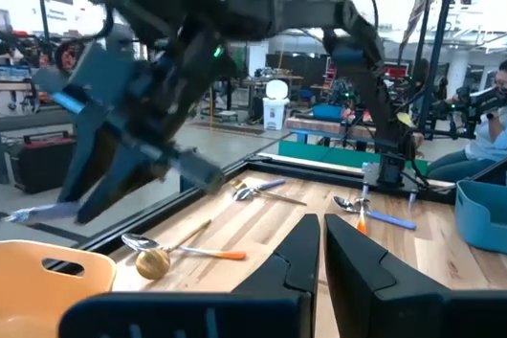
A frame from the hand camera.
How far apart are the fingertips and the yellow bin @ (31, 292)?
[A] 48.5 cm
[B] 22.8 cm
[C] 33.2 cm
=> C
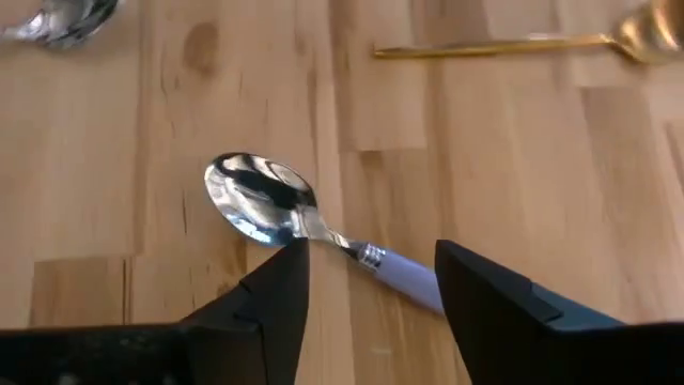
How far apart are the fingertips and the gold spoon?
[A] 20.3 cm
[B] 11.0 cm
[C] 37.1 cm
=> A
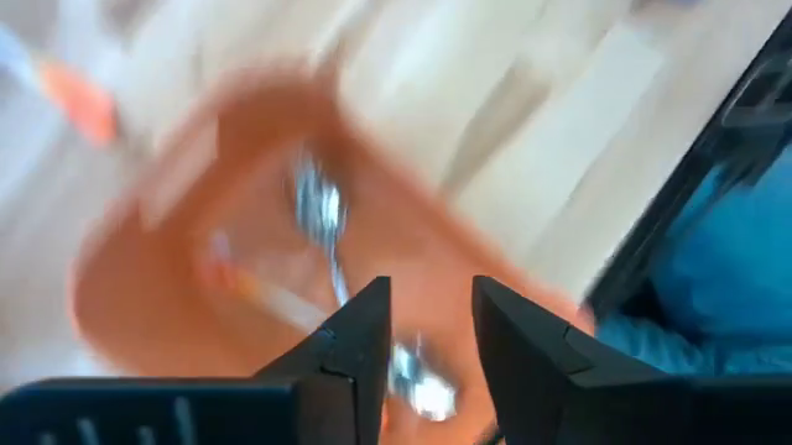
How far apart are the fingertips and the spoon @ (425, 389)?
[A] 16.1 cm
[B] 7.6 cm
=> A
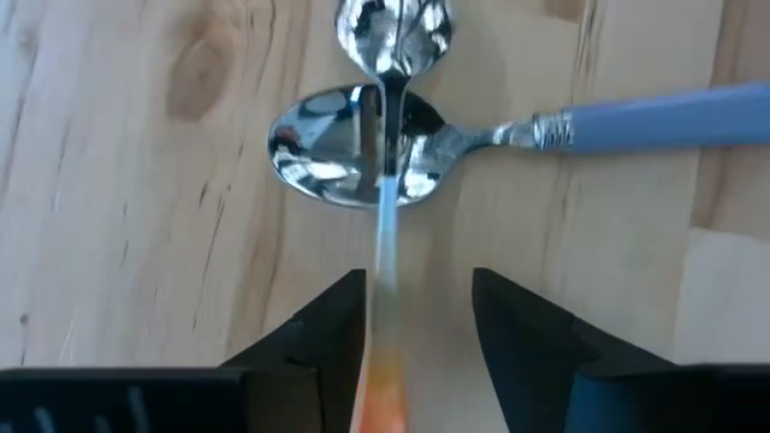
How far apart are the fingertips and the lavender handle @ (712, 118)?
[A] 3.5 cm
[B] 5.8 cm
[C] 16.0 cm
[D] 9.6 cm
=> D
